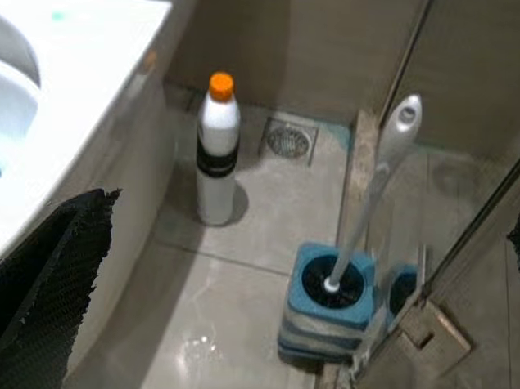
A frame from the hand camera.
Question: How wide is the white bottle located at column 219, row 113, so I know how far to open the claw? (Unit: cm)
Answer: 5.8 cm

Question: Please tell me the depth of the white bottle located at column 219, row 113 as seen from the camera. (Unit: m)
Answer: 0.702 m

